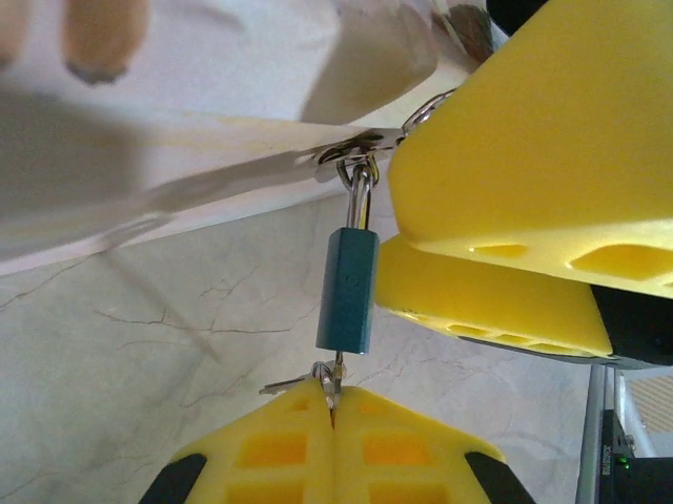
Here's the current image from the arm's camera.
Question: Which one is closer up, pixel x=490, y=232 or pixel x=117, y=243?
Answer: Pixel x=490, y=232

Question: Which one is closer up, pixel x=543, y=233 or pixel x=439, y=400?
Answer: Pixel x=543, y=233

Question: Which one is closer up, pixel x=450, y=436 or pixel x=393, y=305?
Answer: Pixel x=450, y=436

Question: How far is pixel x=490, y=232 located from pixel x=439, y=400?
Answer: Approximately 16.8 cm

